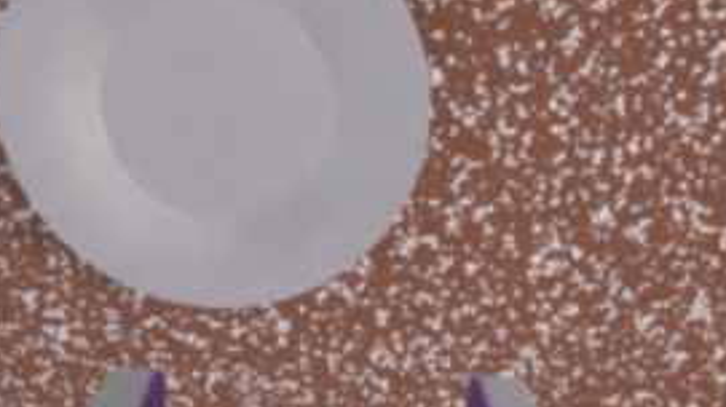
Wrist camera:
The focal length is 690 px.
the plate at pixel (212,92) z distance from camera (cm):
31.8
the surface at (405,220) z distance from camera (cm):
35.4
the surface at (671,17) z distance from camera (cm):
33.0
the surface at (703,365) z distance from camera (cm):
40.5
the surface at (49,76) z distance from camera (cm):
30.0
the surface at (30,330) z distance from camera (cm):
35.7
